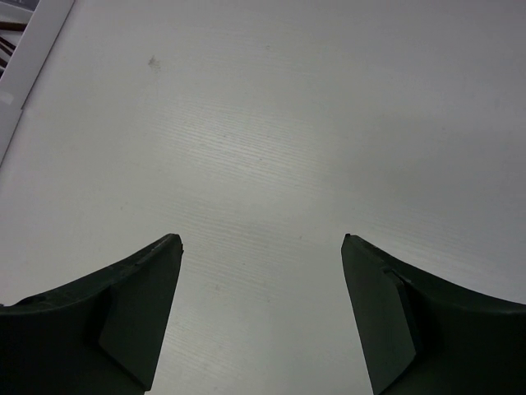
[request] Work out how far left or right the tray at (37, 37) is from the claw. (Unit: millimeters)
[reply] About 282 mm to the left.
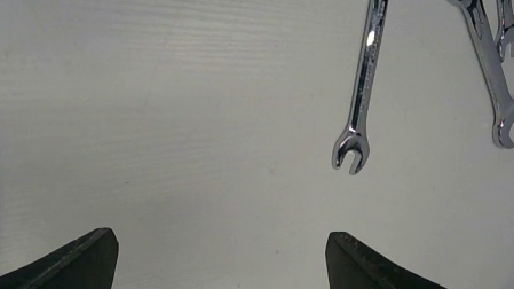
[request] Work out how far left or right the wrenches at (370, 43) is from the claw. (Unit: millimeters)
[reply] About 102 mm to the right.
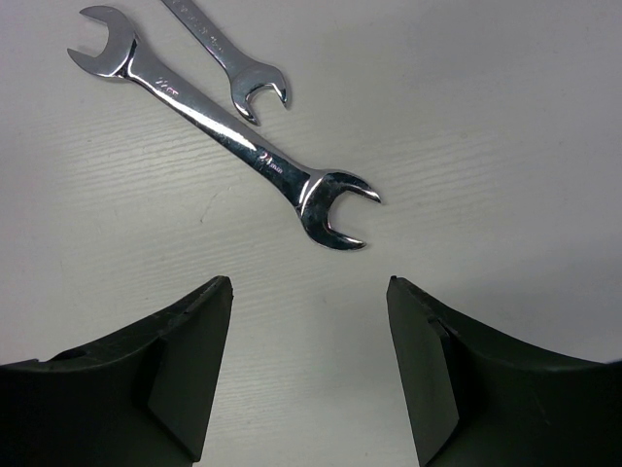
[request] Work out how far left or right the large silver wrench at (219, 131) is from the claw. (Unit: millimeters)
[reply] About 55 mm to the left.
